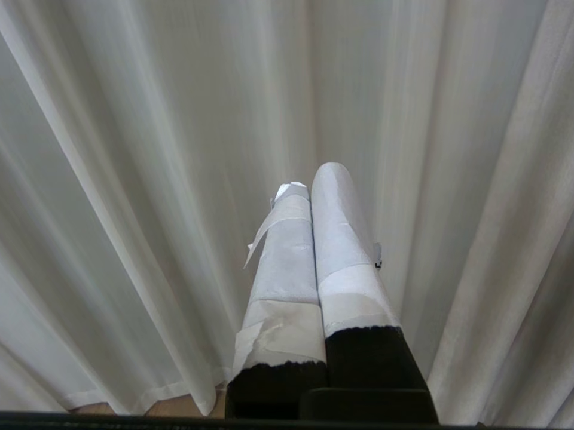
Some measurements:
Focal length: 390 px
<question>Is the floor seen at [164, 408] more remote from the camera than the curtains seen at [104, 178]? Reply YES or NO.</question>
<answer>YES</answer>
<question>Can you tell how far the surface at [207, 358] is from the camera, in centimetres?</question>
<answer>103</answer>
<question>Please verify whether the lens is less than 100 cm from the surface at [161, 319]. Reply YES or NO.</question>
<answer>YES</answer>
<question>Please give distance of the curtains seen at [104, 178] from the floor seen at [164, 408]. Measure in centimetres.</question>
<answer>83</answer>
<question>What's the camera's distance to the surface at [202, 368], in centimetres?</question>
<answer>102</answer>
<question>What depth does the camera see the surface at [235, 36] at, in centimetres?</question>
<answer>48</answer>
